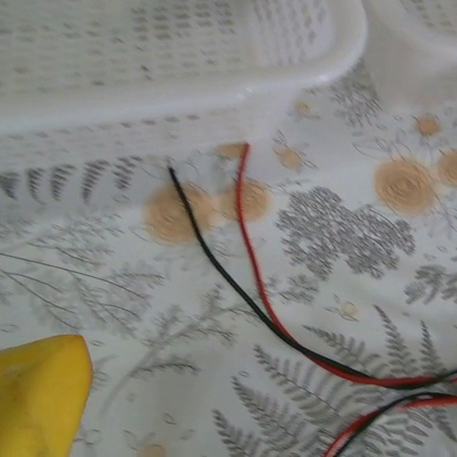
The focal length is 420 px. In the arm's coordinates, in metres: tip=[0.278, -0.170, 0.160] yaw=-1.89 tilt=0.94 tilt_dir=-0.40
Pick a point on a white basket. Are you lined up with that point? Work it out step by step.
White basket: at (83, 48)
Spot straight below the gripper: (261, 390)
Gap right in the picture: about -0.130 m
Gap up in the picture: about 0.221 m
Picture right, in the arm's axes = (cos(yaw), sin(yaw)) = (cos(-1.89), sin(-1.89)) = (-0.314, -0.949)
Picture up, in the arm's axes = (-sin(yaw), cos(yaw)) = (0.949, -0.314)
Move = gap right * picture right + gap up * picture up = -0.130 * (-0.314, -0.949) + 0.221 * (0.949, -0.314) = (0.251, 0.054) m
New position = tip + move = (0.278, -0.170) + (0.251, 0.054) = (0.529, -0.116) m
Distance to move = sqrt(0.251^2 + 0.054^2) = 0.257 m
Lined up (within 0.02 m)? 0.257 >= 0.02, so no
